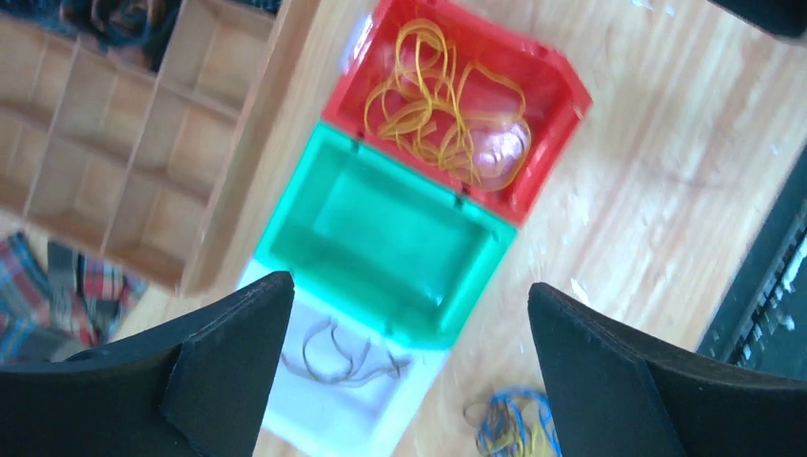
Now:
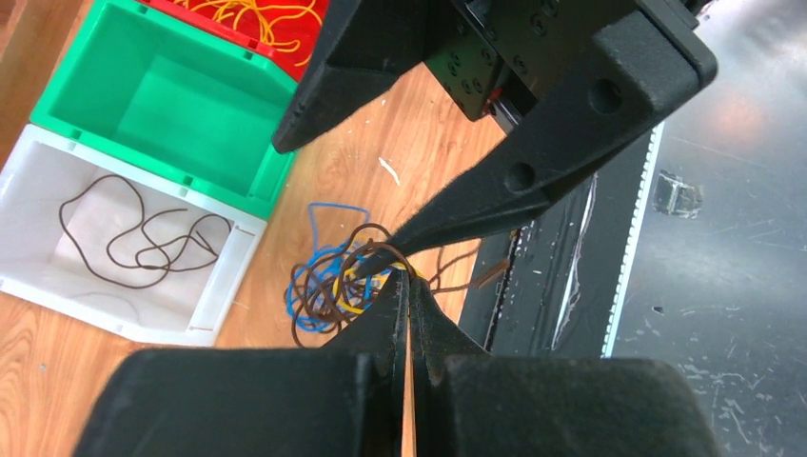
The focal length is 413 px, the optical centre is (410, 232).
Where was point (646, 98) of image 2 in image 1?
moved
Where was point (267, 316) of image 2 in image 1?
[437, 423]
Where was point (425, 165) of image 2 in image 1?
[625, 295]
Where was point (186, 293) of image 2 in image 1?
[365, 391]
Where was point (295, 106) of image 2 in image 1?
moved
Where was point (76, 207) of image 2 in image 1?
hidden
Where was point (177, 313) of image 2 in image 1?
[356, 409]
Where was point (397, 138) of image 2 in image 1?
[596, 262]
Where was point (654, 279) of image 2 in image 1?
out of view
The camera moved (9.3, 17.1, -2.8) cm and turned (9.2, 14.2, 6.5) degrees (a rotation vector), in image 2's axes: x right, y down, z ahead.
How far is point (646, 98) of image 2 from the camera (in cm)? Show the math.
In image 1: it moved, so can't triangulate
Depth by eye ≈ 8.2 cm
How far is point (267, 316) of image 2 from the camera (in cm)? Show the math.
In image 1: (437, 423)
Lens distortion: small
Corrected for the turn = (437, 423) rotated by (-9.2, -14.2, -6.5) degrees = (359, 514)
Parallax in y = 514 - 316 = 198 px
Pixels from centre = 514 - 232 = 282 px
Depth = (focal length · move down - pixels from centre · move ahead) / parallax = (413 · 17.1 - 282 · (-2.8)) / 198 = (7062.3 - (-789.6)) / 198 = 7851.9 / 198 = 39.7 cm
